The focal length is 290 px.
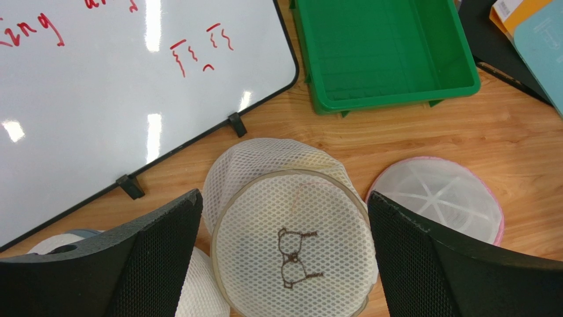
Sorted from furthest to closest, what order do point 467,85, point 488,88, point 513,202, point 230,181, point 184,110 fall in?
1. point 488,88
2. point 513,202
3. point 467,85
4. point 184,110
5. point 230,181

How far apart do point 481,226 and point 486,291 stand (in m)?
0.353

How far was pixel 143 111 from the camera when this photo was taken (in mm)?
310

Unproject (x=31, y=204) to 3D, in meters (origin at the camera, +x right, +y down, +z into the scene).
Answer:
(-0.259, 0.044, 0.288)

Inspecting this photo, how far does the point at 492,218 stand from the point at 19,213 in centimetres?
53.5

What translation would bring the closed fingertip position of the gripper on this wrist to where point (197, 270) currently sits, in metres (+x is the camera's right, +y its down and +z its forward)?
(-0.080, 0.083, 0.114)

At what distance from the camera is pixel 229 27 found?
12.81 inches

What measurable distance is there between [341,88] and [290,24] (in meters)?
0.126

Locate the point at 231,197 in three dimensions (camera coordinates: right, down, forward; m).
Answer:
(-0.052, 0.034, 0.272)

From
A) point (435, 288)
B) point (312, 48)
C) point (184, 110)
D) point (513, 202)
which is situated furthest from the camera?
point (513, 202)

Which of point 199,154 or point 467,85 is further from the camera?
point 467,85

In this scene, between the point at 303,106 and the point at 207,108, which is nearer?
the point at 207,108

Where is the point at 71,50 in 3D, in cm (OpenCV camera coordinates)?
(-20.0, -10.3, 26.4)

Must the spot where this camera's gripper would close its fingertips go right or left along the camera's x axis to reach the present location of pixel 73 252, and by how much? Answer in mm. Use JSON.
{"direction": "left", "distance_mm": 52}

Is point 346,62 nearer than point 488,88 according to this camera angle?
Yes

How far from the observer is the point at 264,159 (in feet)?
0.949

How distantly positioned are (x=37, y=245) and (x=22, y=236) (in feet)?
0.064

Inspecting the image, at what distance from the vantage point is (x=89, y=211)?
1.095 ft

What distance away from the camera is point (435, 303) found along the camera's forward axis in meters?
0.081

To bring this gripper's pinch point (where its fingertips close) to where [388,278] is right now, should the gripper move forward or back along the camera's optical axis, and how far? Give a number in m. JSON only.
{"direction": "back", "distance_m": 0.032}

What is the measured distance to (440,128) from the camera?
44.8 centimetres

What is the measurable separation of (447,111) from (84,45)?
19.37 inches

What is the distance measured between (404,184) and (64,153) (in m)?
0.384

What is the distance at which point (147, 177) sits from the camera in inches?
13.90

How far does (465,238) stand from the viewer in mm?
88

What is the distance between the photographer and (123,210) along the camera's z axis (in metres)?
0.341

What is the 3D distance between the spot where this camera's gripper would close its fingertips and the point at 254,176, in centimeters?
13.4
